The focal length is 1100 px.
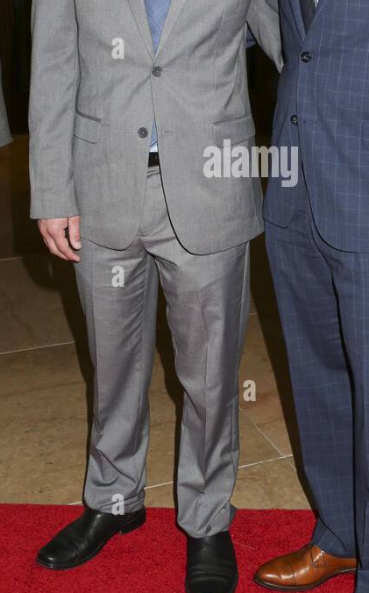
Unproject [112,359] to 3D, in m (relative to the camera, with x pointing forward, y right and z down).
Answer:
(2.60, -0.17, 0.14)

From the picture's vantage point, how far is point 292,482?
3191 millimetres

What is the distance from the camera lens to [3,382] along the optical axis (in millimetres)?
3925

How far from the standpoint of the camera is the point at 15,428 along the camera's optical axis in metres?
3.56

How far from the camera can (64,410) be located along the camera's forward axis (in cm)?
368

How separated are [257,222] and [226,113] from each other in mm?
280

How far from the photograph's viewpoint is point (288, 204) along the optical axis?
7.49 ft

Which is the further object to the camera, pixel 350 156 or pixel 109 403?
pixel 109 403

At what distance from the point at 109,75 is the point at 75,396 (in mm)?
1702

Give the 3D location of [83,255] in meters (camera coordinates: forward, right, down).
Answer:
(2.51, -0.23, -0.09)

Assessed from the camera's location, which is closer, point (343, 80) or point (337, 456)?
point (343, 80)

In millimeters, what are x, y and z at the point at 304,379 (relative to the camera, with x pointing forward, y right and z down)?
(2460, 267, 183)

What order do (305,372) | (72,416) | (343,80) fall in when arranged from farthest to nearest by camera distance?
(72,416), (305,372), (343,80)

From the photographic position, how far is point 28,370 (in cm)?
402

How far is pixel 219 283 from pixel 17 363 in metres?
1.79

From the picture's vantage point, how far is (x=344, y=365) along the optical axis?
7.99 feet

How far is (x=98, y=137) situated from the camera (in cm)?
236

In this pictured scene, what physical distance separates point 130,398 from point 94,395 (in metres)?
0.09

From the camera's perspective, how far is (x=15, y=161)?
7352mm

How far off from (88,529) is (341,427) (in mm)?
708

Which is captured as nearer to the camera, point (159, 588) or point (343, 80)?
point (343, 80)

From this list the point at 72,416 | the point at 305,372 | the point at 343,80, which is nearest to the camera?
the point at 343,80

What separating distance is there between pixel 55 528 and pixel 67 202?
3.12 ft
